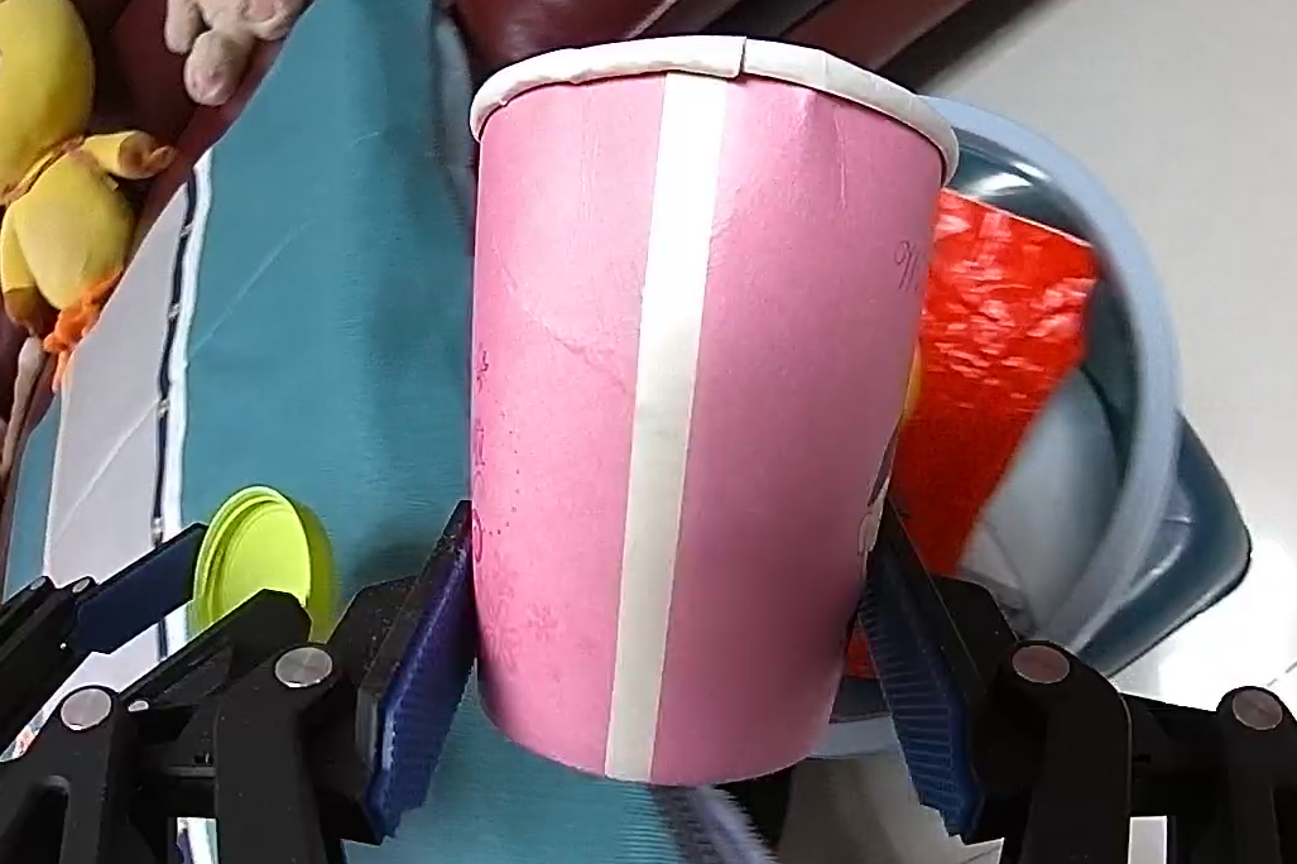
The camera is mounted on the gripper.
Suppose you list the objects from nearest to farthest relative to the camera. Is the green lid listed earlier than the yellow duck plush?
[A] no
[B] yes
[B]
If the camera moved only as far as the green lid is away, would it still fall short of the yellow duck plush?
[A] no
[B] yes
[B]
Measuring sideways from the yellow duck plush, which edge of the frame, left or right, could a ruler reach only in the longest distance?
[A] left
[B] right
[B]
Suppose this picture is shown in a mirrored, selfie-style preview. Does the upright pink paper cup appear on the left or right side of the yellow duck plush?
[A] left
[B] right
[A]
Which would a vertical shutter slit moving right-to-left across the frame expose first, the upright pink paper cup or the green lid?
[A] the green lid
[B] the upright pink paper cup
[B]
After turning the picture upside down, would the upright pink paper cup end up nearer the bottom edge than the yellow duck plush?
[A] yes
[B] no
[B]
